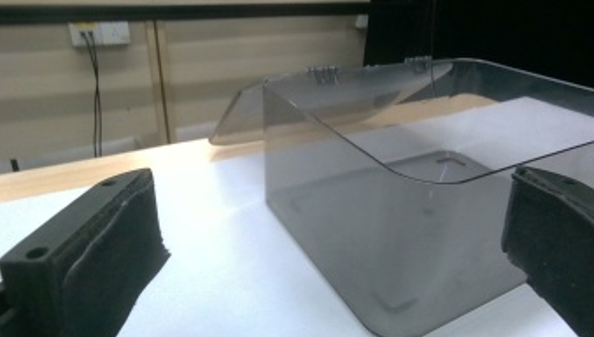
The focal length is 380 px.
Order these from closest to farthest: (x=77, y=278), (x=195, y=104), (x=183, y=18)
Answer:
(x=77, y=278)
(x=183, y=18)
(x=195, y=104)

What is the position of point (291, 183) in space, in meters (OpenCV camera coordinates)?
(-0.004, 0.010, 0.250)

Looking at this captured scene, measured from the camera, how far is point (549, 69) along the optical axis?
47.32 inches

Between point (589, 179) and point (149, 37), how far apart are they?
52.82 inches

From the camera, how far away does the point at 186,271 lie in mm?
237

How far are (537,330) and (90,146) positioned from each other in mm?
1424

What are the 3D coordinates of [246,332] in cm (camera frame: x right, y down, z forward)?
(-2.7, 8.6, 20.1)

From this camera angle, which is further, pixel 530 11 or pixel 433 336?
pixel 530 11

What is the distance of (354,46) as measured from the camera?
1.778 m

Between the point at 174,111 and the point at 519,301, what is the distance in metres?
1.413

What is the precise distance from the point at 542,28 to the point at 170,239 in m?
1.352

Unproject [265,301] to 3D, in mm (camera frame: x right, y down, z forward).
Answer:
(-18, 76, 220)

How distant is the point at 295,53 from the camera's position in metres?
1.632

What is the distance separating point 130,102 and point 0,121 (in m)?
0.384

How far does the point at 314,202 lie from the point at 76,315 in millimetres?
173

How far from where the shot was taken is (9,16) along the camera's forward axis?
2.609 ft

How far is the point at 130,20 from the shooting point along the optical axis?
899 mm

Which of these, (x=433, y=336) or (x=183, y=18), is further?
(x=183, y=18)

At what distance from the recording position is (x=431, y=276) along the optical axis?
0.584 ft

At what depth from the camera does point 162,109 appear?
1.423m

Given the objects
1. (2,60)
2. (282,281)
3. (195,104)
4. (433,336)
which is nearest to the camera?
(433,336)

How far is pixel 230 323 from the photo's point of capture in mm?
205

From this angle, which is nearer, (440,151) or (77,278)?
(77,278)
